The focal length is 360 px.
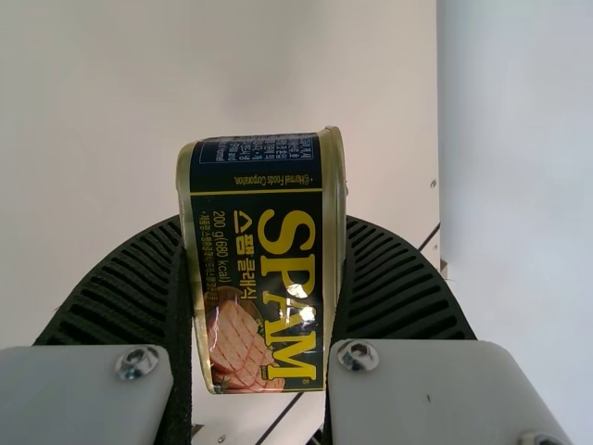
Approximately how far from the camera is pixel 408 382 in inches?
2.46

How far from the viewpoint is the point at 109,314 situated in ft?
0.274

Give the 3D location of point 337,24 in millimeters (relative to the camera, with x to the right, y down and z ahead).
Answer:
(37, -174, 325)

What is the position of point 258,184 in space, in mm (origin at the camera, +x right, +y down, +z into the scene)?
(-11, -9, 105)

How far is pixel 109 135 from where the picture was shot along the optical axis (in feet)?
0.775

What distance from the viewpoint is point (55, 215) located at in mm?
236

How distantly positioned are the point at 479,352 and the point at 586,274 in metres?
0.763

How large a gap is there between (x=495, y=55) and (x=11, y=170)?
20.23 inches

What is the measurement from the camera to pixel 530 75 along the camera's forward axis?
1.443 ft

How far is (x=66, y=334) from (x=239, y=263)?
47 mm

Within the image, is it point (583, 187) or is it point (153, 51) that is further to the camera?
point (583, 187)

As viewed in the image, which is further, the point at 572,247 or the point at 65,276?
the point at 572,247

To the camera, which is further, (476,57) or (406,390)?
(476,57)

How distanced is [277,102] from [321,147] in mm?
228

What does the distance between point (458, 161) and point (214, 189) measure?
642 mm

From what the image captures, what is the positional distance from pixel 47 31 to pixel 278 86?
0.170 m

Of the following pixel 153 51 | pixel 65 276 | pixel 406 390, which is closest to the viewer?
pixel 406 390

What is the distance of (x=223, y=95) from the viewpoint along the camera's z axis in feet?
0.918

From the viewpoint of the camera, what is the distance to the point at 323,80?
13.63 inches

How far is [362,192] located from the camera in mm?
501

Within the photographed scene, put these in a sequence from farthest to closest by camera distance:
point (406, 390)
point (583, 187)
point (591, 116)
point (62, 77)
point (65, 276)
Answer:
point (583, 187) > point (591, 116) > point (65, 276) > point (62, 77) > point (406, 390)

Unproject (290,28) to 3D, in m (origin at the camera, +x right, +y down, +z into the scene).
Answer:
(-0.005, -0.153, 0.293)

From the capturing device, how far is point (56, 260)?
251mm
